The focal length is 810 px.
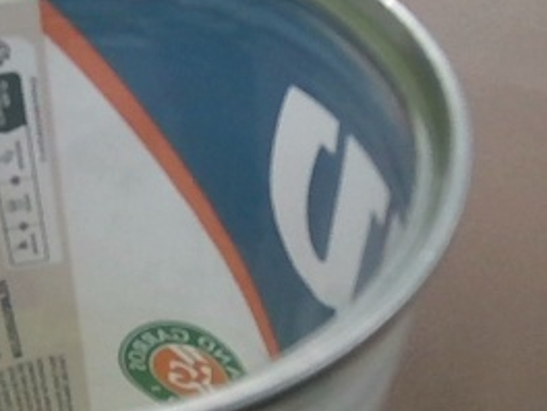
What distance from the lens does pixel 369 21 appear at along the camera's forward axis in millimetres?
118

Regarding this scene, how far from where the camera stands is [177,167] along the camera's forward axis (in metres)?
0.148

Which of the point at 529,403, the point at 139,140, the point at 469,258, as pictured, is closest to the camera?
the point at 139,140

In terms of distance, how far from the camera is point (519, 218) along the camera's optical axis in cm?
36.0

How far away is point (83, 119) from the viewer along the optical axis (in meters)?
0.143

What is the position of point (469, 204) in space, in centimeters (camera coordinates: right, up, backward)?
(8.3, 0.0, -36.4)

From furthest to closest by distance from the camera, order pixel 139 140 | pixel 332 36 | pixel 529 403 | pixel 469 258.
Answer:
pixel 469 258 > pixel 529 403 > pixel 139 140 > pixel 332 36

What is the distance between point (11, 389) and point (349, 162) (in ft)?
0.309

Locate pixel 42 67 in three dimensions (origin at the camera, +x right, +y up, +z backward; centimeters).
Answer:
(-4.0, 2.4, -13.7)

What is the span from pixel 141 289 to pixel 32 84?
0.049m

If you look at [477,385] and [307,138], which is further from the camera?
[477,385]

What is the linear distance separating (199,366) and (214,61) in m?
0.069

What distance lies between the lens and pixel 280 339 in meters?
0.157

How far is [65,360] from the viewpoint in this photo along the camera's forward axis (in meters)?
0.173

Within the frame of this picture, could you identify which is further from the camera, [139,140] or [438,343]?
[438,343]

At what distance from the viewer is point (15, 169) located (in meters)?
0.145

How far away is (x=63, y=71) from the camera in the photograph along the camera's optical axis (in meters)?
0.138

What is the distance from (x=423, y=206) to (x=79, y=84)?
0.070m

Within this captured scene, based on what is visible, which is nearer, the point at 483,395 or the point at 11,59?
the point at 11,59

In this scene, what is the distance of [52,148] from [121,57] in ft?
0.073

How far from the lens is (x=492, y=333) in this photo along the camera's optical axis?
314 millimetres

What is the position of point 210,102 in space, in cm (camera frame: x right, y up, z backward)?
(-1.1, 1.8, -14.0)

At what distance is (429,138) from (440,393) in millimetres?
205
